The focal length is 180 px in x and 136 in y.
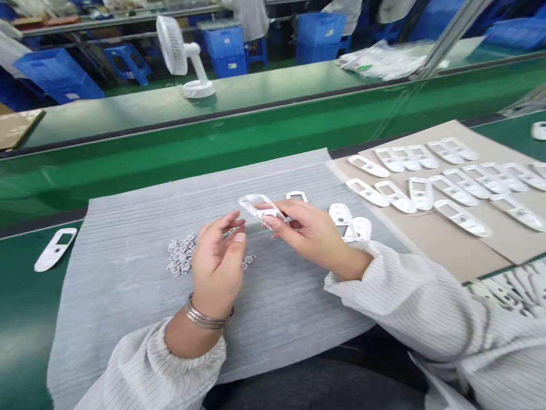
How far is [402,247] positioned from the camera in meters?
0.302

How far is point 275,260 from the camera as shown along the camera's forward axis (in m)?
0.287

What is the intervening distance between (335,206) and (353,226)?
56 millimetres

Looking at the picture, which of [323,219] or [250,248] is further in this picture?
[250,248]

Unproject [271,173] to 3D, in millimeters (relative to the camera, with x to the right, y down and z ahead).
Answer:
(-3, -92, 393)

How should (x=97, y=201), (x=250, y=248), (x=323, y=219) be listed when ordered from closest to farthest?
1. (x=323, y=219)
2. (x=250, y=248)
3. (x=97, y=201)

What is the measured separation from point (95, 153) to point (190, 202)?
0.412 m

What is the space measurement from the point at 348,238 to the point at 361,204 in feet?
0.327

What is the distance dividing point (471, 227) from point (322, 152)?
32.0 centimetres

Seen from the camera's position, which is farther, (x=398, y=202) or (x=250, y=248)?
(x=398, y=202)

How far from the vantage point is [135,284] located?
266 mm

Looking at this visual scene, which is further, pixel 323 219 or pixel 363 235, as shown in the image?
pixel 363 235

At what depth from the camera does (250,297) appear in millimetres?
254

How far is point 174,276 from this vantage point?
274mm

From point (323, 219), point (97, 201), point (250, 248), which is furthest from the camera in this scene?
point (97, 201)

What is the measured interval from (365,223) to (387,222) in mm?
40

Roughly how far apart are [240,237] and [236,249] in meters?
0.024

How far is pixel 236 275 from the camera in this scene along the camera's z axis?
7.18 inches

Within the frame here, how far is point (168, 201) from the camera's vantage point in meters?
0.347

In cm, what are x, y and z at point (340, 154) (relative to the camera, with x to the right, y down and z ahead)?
(15.6, -15.8, 42.1)

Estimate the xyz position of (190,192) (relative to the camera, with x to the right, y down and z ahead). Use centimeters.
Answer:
(-17.2, -3.3, 36.0)

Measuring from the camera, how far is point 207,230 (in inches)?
8.09

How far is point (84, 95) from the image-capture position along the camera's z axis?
2128 mm
